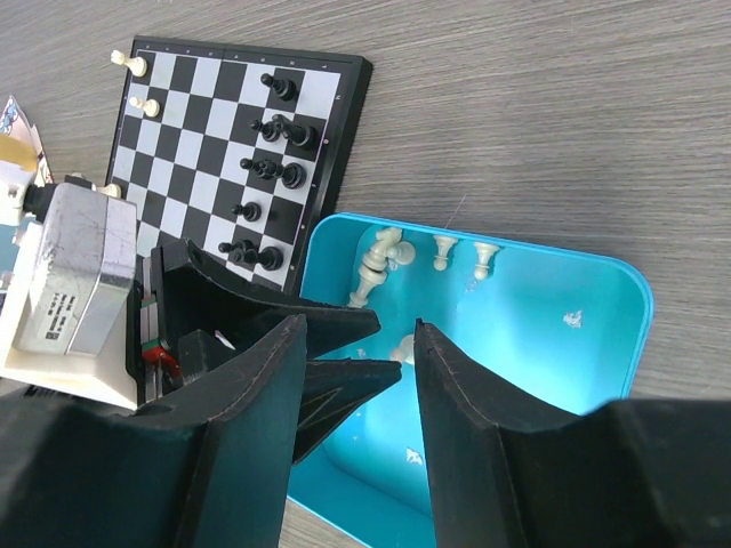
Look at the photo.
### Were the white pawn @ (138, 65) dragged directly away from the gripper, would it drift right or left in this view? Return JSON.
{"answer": "left"}

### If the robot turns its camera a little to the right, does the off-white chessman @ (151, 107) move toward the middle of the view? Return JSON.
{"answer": "no"}

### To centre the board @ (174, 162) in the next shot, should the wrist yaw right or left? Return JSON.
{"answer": "left"}

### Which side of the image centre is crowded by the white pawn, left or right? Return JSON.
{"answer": "left"}

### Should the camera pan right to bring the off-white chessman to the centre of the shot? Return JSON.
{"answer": "no"}

